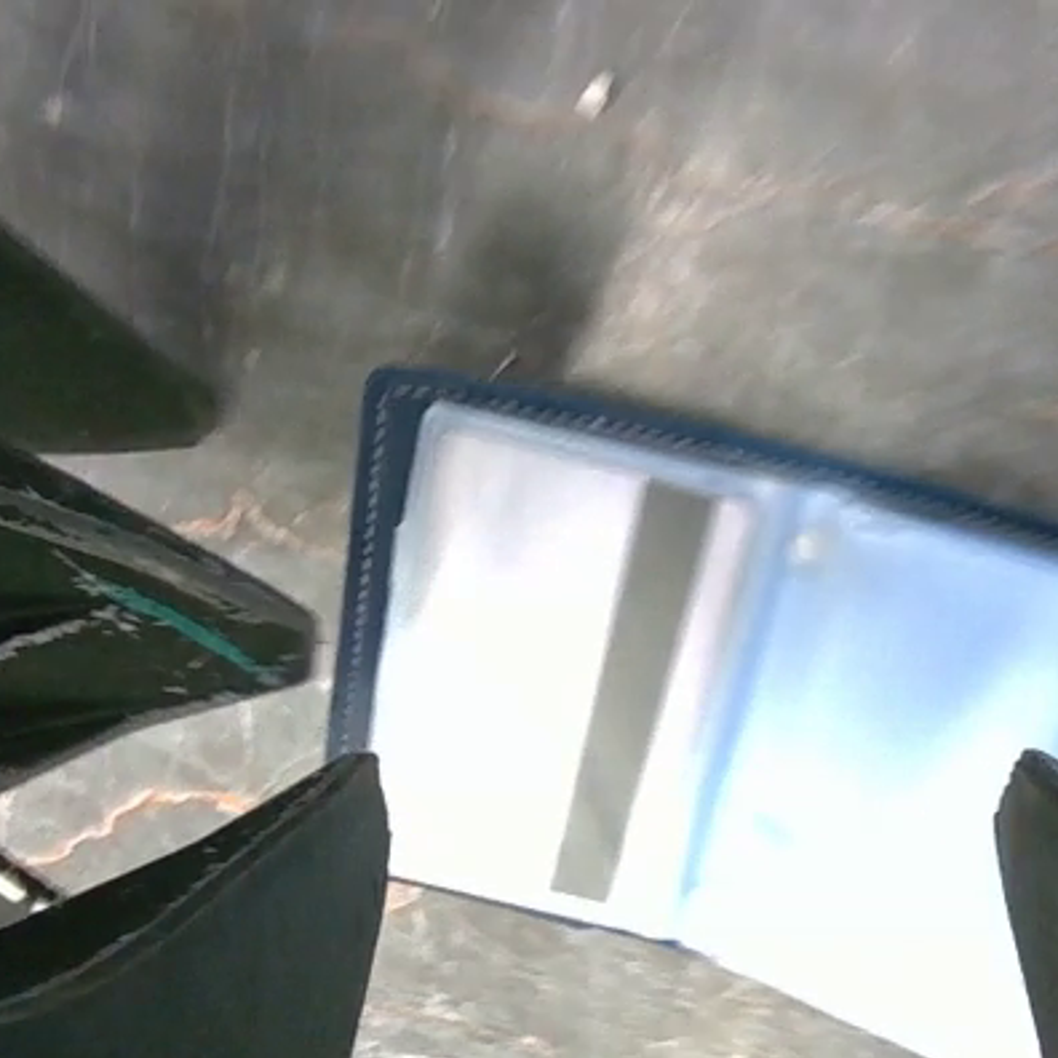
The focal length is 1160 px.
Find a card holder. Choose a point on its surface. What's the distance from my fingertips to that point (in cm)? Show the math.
Where the fingertips would meet: at (692, 775), depth ~ 15.0 cm
Card holder: at (714, 655), depth ~ 20.8 cm
Forward = object depth - fingertip depth = 20.8 - 15.0 = 5.8 cm
Right of the fingertips ~ 0.3 cm
Down from the fingertips ~ -1.5 cm
Distance = sqrt(forward**2 + right**2 + down**2) = sqrt(5.8**2 + 0.3**2 + (-1.5)**2) = 6.0 cm
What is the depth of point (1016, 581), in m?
0.192
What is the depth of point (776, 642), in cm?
20.5
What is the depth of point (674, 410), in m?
0.206
